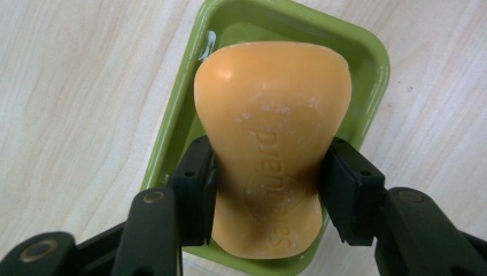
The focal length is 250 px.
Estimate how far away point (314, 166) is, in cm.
8.2
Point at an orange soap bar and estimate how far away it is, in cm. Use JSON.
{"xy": [272, 86], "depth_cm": 6.7}
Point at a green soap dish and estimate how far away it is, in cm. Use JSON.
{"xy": [233, 21], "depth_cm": 12.4}
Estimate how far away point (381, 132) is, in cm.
15.0
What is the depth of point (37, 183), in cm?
16.0
